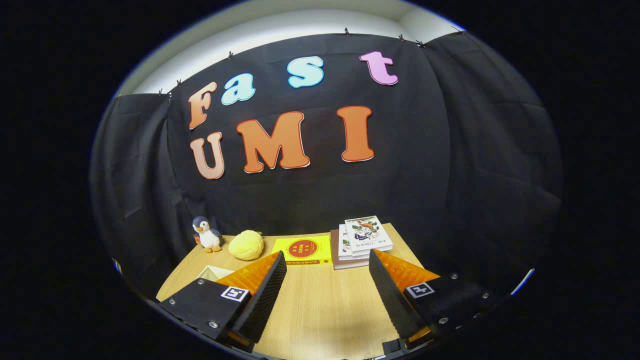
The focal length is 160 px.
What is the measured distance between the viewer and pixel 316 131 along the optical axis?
753mm

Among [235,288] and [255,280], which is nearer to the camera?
[235,288]

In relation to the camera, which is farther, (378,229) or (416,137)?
(416,137)

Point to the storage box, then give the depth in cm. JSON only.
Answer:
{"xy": [212, 272], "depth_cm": 36.7}

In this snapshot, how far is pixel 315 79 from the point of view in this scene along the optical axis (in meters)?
0.66

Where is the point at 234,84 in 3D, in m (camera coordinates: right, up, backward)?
(-0.533, 0.678, -0.658)

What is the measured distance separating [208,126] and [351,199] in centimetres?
98.2

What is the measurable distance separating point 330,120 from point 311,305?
2.839ft

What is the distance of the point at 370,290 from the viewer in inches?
15.81

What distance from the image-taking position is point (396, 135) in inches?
29.44

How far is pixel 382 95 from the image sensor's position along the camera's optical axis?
2.253ft

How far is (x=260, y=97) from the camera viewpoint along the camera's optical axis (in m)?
0.69

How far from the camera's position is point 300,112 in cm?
72.3

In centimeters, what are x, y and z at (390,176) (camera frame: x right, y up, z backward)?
(33.6, 5.5, -81.3)

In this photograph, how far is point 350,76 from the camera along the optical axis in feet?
2.15

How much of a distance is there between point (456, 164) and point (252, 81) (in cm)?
126.5

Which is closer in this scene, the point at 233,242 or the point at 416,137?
the point at 233,242

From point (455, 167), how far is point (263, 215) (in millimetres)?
1168
